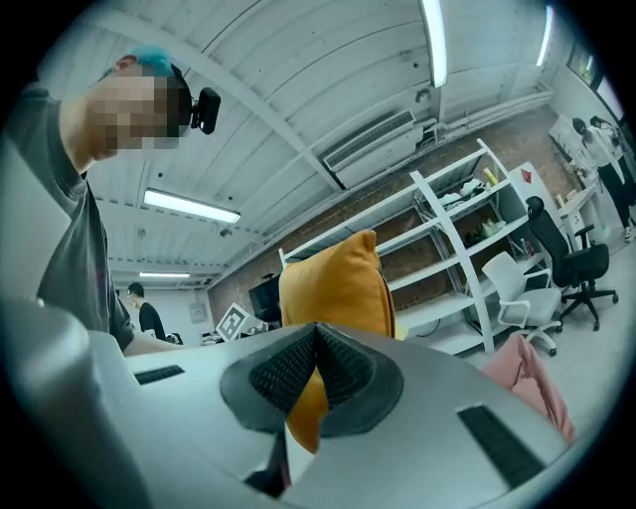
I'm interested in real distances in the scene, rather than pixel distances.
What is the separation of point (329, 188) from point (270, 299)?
220.6 centimetres

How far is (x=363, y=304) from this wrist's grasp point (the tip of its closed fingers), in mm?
76

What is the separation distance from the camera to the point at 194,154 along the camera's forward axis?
1.180m

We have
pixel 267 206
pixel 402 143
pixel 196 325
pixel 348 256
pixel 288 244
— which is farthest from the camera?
pixel 196 325

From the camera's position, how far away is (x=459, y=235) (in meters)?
1.545

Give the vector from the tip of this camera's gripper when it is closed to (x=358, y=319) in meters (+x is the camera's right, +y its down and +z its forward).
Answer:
(0.050, 0.022, 0.049)

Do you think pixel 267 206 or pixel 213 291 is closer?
pixel 267 206

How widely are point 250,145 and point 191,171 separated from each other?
78.6 centimetres

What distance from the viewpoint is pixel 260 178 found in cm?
189.4

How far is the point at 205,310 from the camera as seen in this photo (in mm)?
4456

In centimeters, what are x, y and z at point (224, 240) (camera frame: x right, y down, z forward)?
(-207.3, -25.1, 296.5)

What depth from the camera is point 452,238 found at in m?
1.154

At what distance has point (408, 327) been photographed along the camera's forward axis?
1246 mm

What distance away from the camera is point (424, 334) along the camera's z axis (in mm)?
1575

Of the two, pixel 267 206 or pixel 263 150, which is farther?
pixel 267 206

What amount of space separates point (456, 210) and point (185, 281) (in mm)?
6500

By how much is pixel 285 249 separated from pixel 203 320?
14.484ft

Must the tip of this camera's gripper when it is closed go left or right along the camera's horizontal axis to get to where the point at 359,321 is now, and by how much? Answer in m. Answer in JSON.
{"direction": "right", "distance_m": 0.051}

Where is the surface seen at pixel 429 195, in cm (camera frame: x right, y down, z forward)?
(112.6, -57.3, 128.3)

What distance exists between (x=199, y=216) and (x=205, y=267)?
7.818 feet

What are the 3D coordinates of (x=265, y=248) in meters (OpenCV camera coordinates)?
(-1.164, -0.078, 3.180)

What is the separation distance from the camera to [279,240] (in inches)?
120.76

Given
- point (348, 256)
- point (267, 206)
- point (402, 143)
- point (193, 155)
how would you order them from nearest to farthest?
point (348, 256)
point (193, 155)
point (402, 143)
point (267, 206)

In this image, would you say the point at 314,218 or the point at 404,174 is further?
the point at 314,218

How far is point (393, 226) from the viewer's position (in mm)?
2019

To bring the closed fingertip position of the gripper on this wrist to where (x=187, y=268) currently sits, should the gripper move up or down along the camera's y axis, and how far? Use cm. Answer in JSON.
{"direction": "down", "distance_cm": 41.5}

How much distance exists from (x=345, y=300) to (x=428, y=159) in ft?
9.113
